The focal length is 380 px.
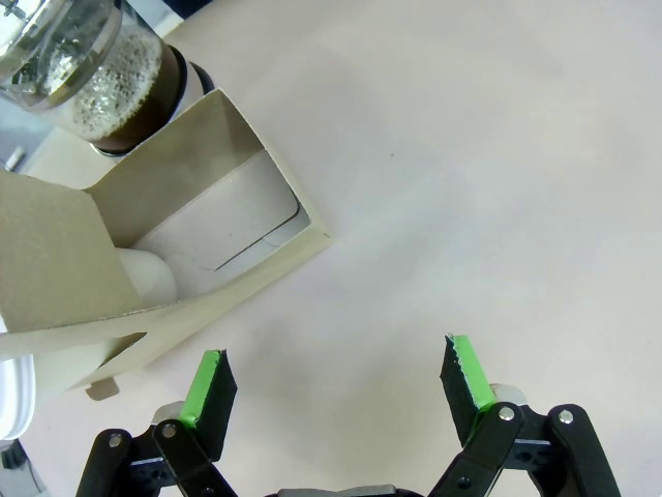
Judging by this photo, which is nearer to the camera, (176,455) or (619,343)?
(176,455)

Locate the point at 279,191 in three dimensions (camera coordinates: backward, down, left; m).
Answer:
(-0.251, -0.043, 0.035)

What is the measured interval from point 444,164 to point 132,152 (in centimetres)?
19.0

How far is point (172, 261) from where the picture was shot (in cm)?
25.9

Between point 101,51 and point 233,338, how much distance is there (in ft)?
0.649

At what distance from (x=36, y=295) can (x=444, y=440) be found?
0.241m

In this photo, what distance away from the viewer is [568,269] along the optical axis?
0.720ft

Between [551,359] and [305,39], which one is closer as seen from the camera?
[551,359]

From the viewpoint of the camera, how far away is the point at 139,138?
214mm

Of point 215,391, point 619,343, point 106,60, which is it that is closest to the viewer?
point 215,391

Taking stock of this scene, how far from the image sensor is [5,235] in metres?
0.094

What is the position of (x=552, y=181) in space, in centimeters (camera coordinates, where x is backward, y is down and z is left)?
(-22.5, -5.0, -15.4)

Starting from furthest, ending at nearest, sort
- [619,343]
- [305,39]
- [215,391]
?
[305,39] > [619,343] > [215,391]

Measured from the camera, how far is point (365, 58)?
0.251 metres

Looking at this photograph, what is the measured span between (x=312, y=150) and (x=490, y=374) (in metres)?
0.192

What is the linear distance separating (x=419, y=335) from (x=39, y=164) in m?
0.381

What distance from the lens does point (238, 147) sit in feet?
0.761

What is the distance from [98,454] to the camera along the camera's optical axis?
0.075 metres

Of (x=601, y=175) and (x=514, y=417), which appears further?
(x=601, y=175)

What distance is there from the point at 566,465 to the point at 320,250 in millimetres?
194

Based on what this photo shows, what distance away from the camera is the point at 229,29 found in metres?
0.270

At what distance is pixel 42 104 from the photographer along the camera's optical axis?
145mm

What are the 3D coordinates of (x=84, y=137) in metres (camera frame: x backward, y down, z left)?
(-0.191, -0.073, 0.154)
